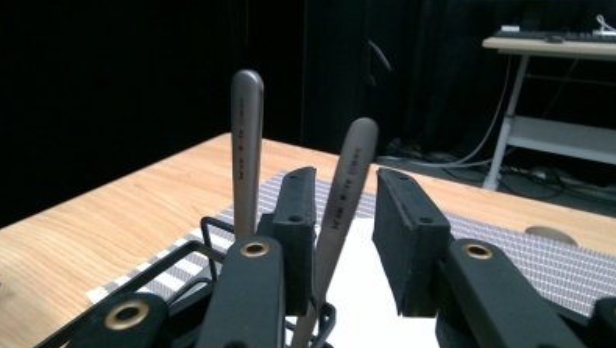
Prompt: Can you tell if point <428, 164> is more than 300 cm away from the camera? (yes/no)
Response: no

Prompt: Distance of point <437, 130> from the lens (centimeters)?
Response: I'd estimate 199 cm.

Prompt: Could you estimate how far point <418, 74> is from the camera (centimeters)?
Response: Roughly 196 cm.

Prompt: distance point <147, 97> and point <428, 164>
I need it in centimeters.
Response: Roughly 147 cm in a straight line.

Prompt: Quick one: depth of point <147, 97> (centimeters)?
Response: The camera is 130 cm from point <147, 97>.

Prompt: By how much does the camera's distance to point <590, 167> exceed its distance to point <164, 153> (centimeters)?
Response: 25 cm, approximately.

